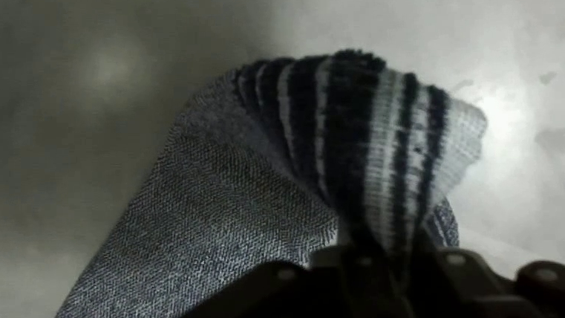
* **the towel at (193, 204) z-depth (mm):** 460
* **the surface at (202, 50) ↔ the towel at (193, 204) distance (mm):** 128
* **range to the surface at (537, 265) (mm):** 125
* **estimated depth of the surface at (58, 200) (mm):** 492
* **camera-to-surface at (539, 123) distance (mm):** 425
